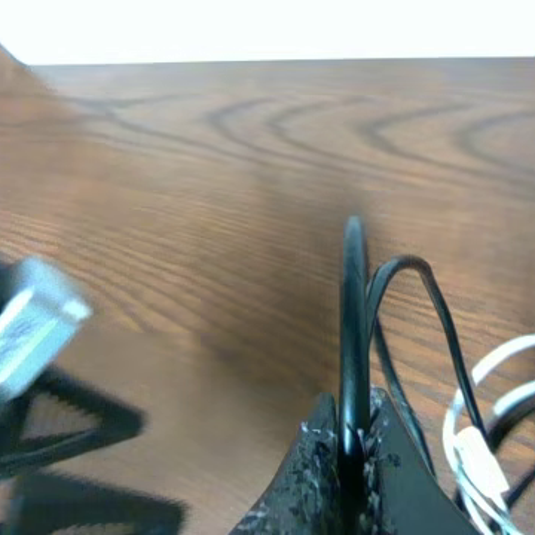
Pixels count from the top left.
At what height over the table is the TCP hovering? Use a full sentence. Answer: To bring its tips level with the table, the hand must descend 22.5cm.
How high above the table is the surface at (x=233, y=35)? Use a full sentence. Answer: Relative to the table, the height of the surface at (x=233, y=35) is 3.2cm.
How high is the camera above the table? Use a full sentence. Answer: The camera is 31.8cm above the table.
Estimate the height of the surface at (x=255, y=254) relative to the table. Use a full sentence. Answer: Measured up from the table, the surface at (x=255, y=254) is at 0.0cm.
